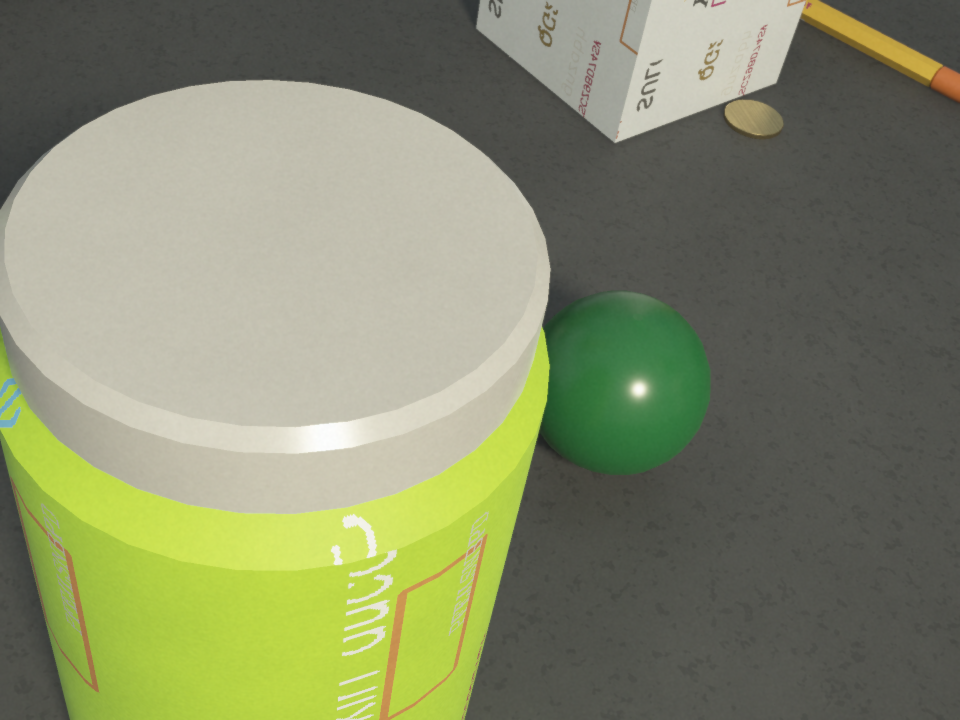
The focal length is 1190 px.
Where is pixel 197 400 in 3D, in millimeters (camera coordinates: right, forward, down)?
(-31, 129, 4)

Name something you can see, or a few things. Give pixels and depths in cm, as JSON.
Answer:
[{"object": "jar", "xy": [269, 402], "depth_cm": 13.0}]

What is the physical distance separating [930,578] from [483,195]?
0.172 meters

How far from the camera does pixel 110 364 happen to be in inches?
5.14

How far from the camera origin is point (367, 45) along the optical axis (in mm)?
400

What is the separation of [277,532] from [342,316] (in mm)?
26

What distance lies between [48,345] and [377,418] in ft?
0.123

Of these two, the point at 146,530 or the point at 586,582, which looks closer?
the point at 146,530

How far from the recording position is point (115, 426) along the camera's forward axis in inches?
5.07

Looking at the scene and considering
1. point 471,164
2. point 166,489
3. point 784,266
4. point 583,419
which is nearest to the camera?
point 166,489

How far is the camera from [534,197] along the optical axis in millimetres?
355

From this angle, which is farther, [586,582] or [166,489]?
[586,582]

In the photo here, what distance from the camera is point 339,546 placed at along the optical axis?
140 millimetres

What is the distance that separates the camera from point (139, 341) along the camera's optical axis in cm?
13.3

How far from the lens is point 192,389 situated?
5.10 inches

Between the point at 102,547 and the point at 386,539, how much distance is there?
0.111ft

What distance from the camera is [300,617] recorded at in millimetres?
147

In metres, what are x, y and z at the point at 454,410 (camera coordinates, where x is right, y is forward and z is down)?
(-0.003, 0.135, 0.006)
